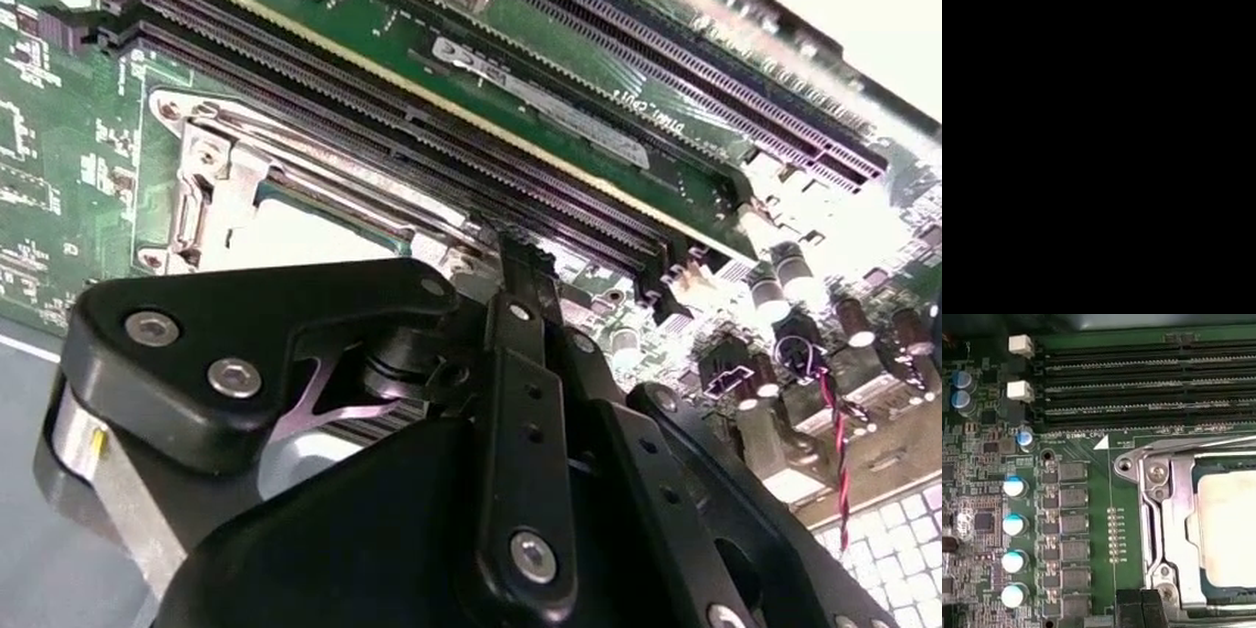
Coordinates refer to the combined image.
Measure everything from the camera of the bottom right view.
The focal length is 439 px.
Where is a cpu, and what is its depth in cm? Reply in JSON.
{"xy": [1253, 524], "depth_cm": 16.7}
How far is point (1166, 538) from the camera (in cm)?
16.9
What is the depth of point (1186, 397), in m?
0.187
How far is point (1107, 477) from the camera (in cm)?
18.0
